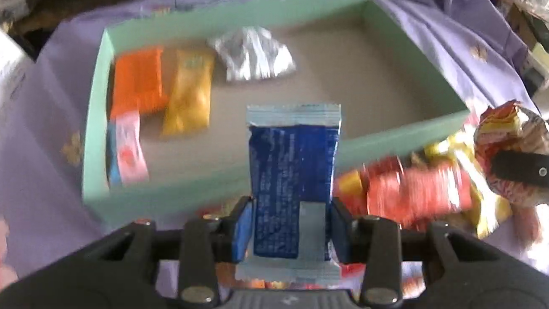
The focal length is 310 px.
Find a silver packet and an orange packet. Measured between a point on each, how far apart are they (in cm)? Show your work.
Silver packet: at (254, 54), depth ≈ 36.1 cm
Orange packet: at (138, 84), depth ≈ 32.1 cm
Gap across the image ≈ 13.3 cm
Depth gap = 36.1 − 32.1 = 4.0 cm
Total distance = √(gap across the image² + depth gap²) = √(13.3² + 4.0²) = 13.9 cm
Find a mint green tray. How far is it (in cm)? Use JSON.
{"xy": [244, 10], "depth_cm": 38.7}
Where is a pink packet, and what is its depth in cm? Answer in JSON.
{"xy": [130, 151], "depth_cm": 27.7}
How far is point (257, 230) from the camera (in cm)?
13.7
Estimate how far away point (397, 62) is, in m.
0.406
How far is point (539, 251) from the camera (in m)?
0.252
